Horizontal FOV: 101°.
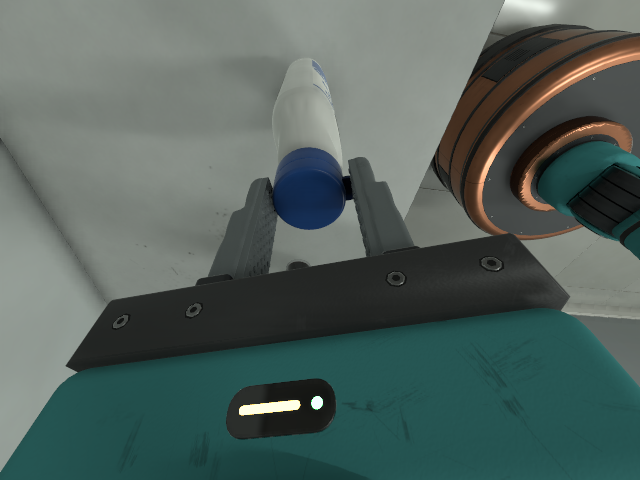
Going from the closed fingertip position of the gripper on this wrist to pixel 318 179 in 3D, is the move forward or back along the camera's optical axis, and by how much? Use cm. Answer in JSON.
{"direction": "back", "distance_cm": 1.9}

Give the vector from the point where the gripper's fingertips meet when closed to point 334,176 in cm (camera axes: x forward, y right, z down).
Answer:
(-1.9, 1.2, 0.0)

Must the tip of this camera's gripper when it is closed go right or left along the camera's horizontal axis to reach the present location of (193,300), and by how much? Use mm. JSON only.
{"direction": "left", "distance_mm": 28}

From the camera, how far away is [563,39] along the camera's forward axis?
683 mm

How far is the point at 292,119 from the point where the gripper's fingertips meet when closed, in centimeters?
4.2

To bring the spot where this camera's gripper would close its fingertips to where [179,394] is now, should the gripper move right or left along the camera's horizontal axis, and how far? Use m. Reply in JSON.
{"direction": "left", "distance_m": 0.022}

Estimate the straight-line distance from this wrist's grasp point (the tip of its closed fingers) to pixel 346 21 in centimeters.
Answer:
24.8

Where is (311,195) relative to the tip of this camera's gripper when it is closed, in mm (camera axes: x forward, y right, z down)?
(-14, 0, 9)

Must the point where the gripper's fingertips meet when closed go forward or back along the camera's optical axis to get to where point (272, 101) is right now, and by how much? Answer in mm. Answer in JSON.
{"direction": "forward", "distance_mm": 185}

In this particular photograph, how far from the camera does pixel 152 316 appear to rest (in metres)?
0.068

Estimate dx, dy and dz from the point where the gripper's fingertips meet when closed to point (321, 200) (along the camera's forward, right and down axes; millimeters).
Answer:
(-11, 6, 11)

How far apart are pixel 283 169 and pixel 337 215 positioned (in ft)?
0.124

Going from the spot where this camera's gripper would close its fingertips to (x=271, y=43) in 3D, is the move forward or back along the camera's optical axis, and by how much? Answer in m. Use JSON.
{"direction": "forward", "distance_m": 0.146}

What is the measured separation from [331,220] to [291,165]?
0.037 m

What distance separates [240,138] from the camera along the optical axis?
14.34 inches

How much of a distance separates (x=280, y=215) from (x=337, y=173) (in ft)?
0.125

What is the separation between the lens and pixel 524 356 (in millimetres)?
43

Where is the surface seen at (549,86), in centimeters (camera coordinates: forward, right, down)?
(61.5, 53.8, -36.0)

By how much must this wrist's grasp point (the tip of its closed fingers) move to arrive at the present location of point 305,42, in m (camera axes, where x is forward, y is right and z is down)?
(0.146, -0.012, -0.190)

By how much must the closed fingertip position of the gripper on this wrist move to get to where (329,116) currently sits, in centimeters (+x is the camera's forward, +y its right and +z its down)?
(1.8, 1.1, -4.7)
